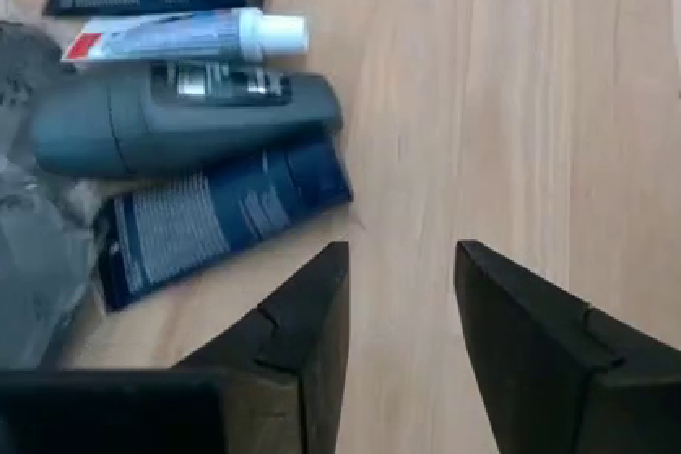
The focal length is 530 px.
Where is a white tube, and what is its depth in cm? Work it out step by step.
Position in the image: (189, 36)
Endpoints: (80, 34), (308, 36)
Size in pixels = √((308 - 80)² + (36 - 34)²) = 228 px
Real size ≈ 10.3 cm
Depth = focal length × real size / size in pixels = 530 × 10.3 / 228 = 23.9 cm
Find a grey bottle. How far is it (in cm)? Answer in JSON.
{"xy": [179, 121], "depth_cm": 18.3}
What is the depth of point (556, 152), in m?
0.218
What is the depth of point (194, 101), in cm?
18.6
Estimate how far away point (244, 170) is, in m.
0.192
